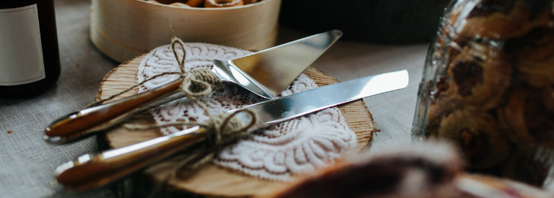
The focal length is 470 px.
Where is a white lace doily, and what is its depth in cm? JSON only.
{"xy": [265, 142], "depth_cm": 34.6}
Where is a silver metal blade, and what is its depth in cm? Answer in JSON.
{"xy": [325, 97], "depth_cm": 40.7}
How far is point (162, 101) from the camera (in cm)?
37.4
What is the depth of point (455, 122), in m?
0.32
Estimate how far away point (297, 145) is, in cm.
34.2
